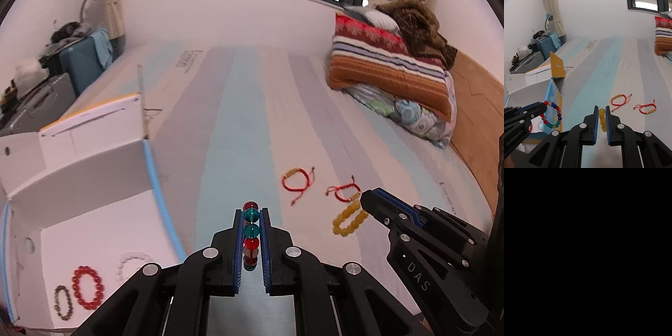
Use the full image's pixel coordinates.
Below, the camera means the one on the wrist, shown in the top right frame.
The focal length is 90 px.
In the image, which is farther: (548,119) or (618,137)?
(548,119)

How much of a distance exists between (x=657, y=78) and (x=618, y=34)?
0.851m

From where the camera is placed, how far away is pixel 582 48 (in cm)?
95.5

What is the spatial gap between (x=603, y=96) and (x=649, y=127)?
0.230m

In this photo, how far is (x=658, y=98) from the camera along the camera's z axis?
29.3 centimetres

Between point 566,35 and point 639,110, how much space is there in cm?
142.4

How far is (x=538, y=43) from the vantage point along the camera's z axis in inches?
37.08

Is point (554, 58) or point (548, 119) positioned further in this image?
point (554, 58)

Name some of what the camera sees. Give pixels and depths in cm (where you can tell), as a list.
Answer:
- yellow bead bracelet [602,118]
- yellow-edged box [557,66]: 44.5 cm

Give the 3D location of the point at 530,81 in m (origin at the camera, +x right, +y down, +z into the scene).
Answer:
(-0.454, -0.027, 0.582)

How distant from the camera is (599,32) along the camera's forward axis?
1064mm

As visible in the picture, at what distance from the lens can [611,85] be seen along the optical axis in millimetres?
428

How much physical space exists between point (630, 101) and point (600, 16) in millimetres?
1123

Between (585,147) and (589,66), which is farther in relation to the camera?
(589,66)

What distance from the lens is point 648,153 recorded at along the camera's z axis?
1.36 inches

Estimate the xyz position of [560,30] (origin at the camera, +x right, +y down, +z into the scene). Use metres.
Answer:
(-0.436, -0.786, 1.117)

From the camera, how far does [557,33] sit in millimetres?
1122
